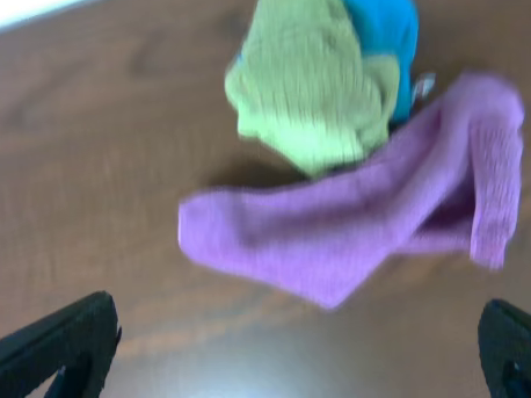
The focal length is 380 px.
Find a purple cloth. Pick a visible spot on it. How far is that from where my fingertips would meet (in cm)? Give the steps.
Where the fingertips would meet: pixel (294, 325), depth ~ 9.5 cm
Purple cloth: pixel (303, 237), depth ~ 25.6 cm
Ahead = object depth - fingertip depth = 25.6 - 9.5 = 16.1 cm
Right of the fingertips ~ 0.5 cm
Down from the fingertips ~ -0.1 cm
Distance = sqrt(ahead**2 + right**2 + down**2) = sqrt(16.1**2 + 0.5**2 + (-0.1)**2) = 16.1 cm
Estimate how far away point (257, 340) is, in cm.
30.2
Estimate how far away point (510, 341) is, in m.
0.08
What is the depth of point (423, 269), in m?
0.30
